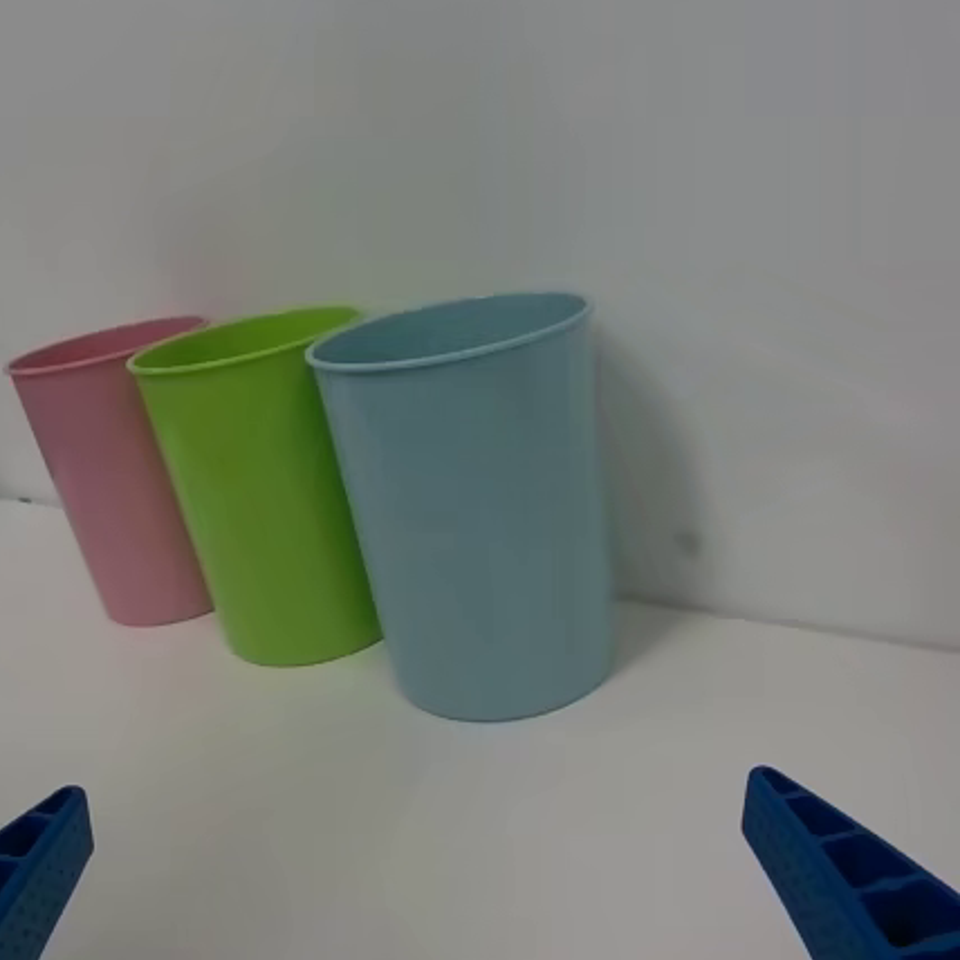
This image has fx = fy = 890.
Compared with the lime green bin at pixel (243, 436), the light blue bin at pixel (472, 469) sits to the right in the photo.
The pink bin at pixel (90, 425) sits, compared with the light blue bin at pixel (472, 469), to the left in the photo.
